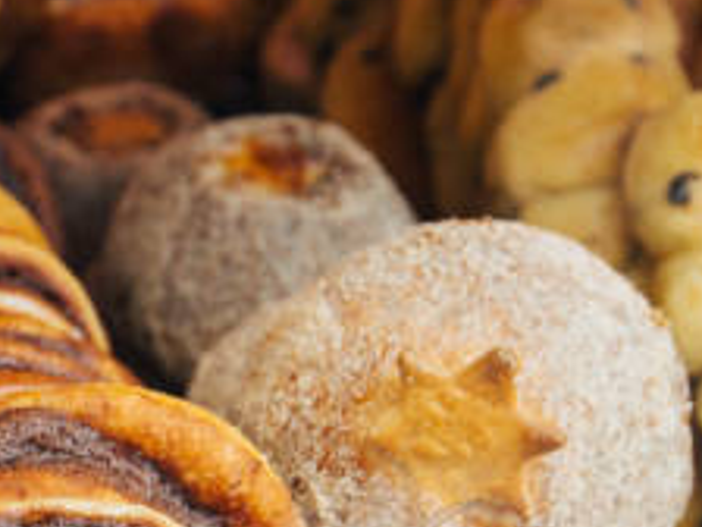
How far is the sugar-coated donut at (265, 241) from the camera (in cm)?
50.4
